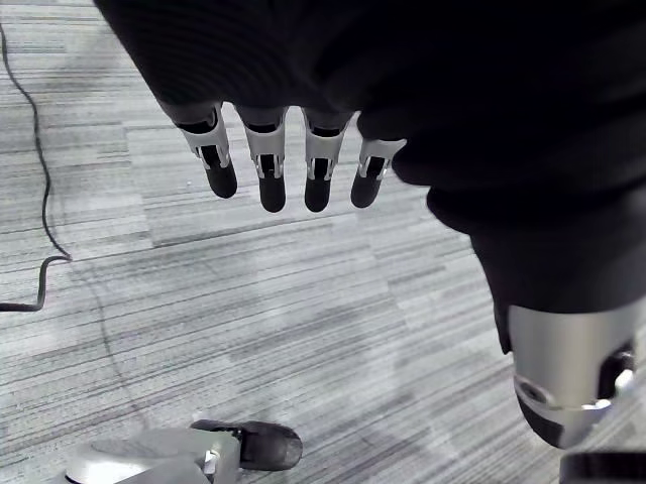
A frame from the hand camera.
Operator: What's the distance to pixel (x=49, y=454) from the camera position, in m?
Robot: 0.409 metres.
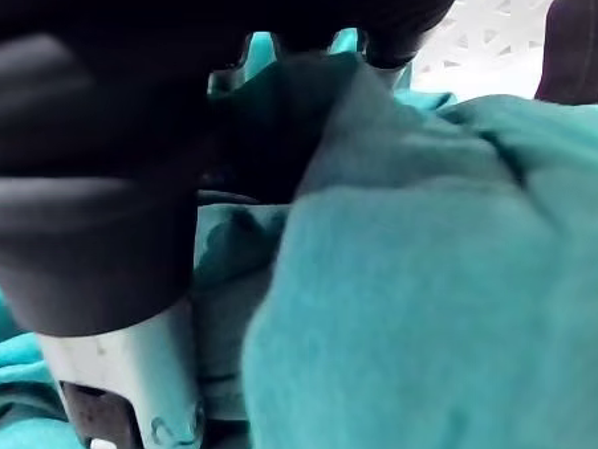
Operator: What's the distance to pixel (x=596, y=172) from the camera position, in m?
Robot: 0.068 metres.
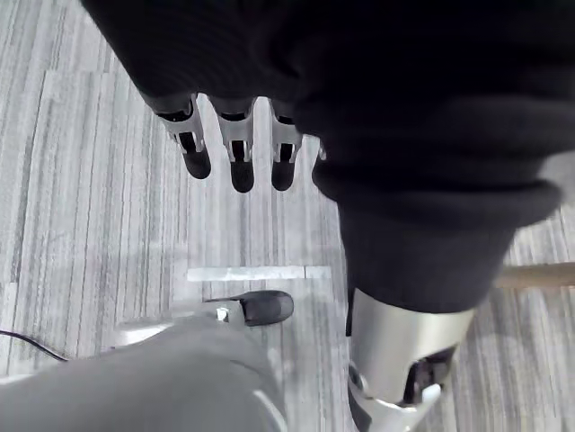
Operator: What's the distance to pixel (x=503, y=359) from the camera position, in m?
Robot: 0.589 metres.
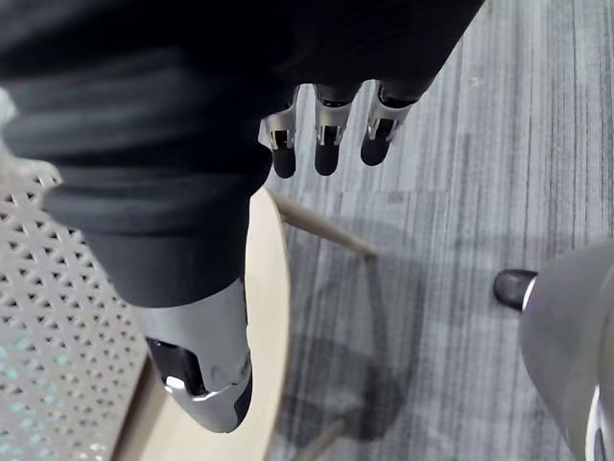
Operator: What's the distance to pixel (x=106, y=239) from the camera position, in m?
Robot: 0.046 metres.
